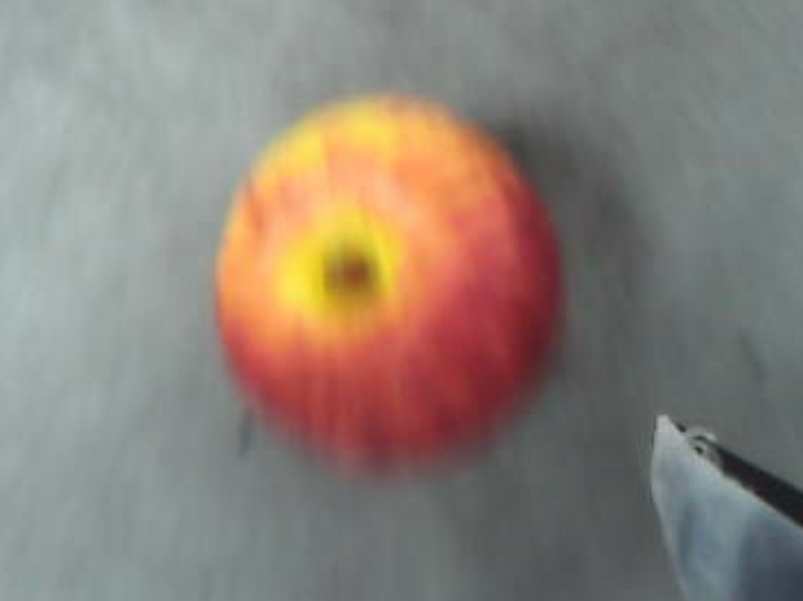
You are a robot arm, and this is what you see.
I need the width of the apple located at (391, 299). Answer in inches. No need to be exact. 3 in
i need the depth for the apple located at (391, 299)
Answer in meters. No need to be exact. Roughly 0.18 m.
